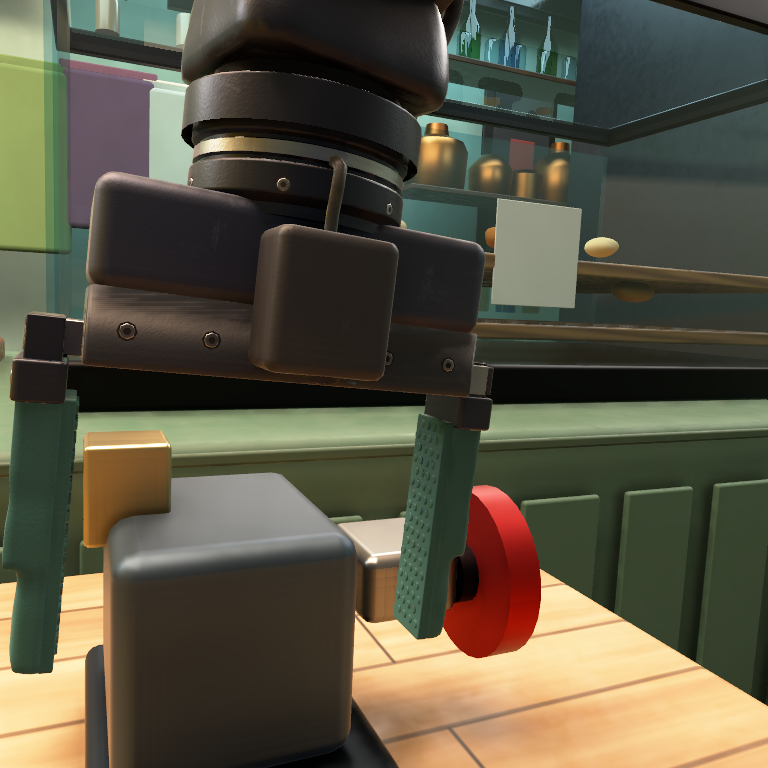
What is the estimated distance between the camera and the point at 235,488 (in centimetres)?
38.5

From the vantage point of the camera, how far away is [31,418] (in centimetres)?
17.2

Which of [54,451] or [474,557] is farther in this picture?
[474,557]

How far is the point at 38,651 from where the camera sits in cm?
18.0

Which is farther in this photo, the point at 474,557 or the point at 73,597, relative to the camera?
the point at 73,597

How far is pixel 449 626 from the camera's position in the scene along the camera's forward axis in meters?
0.426

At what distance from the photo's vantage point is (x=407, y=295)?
197 mm

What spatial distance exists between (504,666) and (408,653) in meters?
0.071

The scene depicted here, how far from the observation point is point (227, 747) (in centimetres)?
29.9

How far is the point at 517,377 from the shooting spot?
1155 mm

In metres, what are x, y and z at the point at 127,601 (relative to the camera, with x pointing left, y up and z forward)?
(0.104, -0.088, 0.275)

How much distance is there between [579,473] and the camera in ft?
3.123

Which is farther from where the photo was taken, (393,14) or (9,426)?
(9,426)

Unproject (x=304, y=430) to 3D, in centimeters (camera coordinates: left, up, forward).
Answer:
(9.9, -5.8, 84.2)

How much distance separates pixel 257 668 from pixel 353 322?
199 millimetres

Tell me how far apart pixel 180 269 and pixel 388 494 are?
687mm

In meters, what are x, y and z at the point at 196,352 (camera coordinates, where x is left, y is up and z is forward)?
(0.048, 0.008, 0.175)

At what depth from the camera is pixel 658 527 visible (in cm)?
99.3

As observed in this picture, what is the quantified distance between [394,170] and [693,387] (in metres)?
1.281

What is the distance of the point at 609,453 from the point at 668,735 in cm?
58.0

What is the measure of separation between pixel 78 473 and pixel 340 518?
28.7cm

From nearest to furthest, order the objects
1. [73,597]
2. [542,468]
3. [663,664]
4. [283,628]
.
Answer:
[283,628], [663,664], [73,597], [542,468]

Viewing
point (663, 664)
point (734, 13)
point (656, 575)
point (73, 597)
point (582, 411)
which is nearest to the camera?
point (663, 664)
